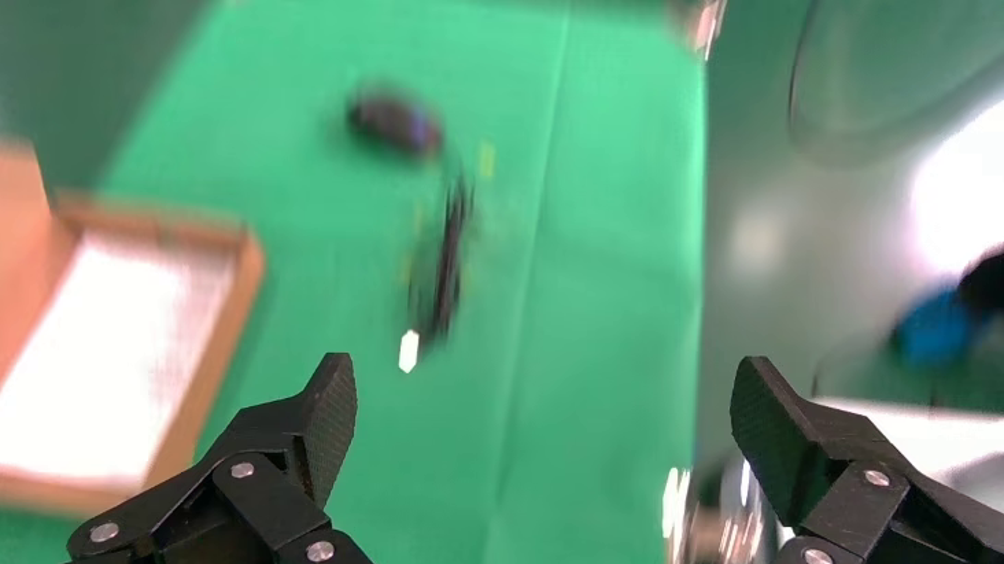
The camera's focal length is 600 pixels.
How long is the mouse in actual size? Answer in a sentence.
Answer:
That's around 9.7 centimetres.
3 centimetres wide hole, the mouse pass or not
Answer yes or no.
Answer:
no
I want to know how far the mouse is from the camera. Tell me briefly.
Answer:
Close to 59.6 centimetres.
